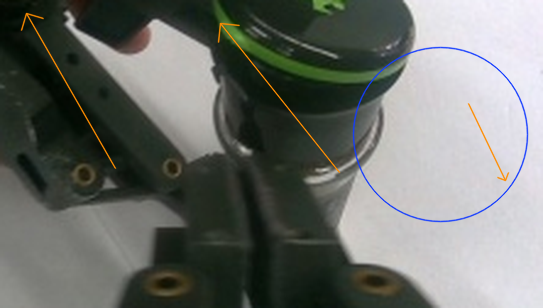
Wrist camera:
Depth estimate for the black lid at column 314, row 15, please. 10.4cm
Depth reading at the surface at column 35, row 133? 10.2cm
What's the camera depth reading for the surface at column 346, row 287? 6.9cm
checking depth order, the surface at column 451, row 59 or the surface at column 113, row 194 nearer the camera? The surface at column 113, row 194
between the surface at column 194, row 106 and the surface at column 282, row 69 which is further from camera The surface at column 194, row 106
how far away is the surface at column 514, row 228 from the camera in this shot 21.1cm
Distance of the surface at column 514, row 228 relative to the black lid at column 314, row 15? 14.4cm
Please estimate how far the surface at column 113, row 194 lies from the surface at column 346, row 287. 6.9cm
